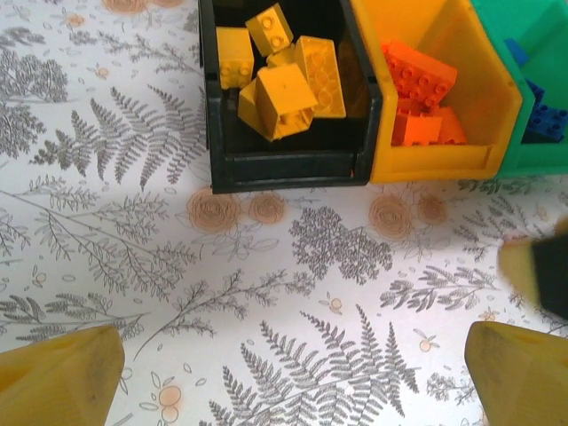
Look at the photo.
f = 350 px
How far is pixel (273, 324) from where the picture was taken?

241 millimetres

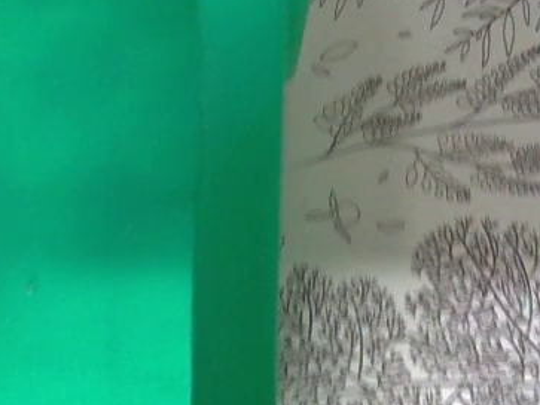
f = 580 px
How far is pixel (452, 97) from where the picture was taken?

146 millimetres

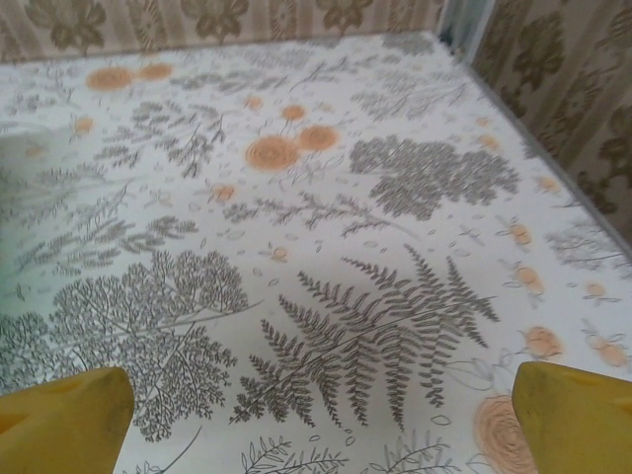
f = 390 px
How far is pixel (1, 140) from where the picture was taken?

294 millimetres

